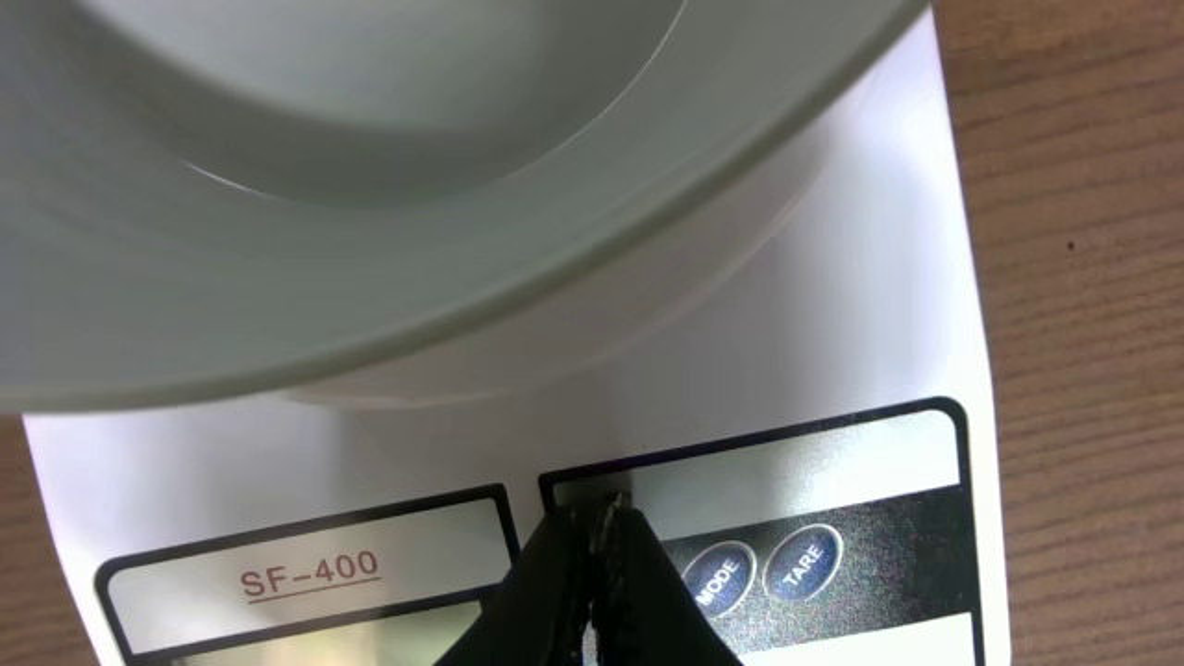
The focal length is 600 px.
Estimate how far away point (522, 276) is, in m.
0.08
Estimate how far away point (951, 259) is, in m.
0.09
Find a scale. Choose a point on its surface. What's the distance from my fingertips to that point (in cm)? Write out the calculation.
Where the fingertips would meet: at (591, 546), depth ≈ 9.5 cm
Scale: at (293, 526), depth ≈ 9.5 cm
Forward = object depth − fingertip depth = 9.5 − 9.5 = 0.0 cm
Right of the fingertips ≈ -4.7 cm
Down from the fingertips ≈ -0.3 cm
Straight-line distance = √(forward² + right² + down²) = √(0.0² + (-4.7)² + (-0.3)²) = 4.7 cm
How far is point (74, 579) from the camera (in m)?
0.10
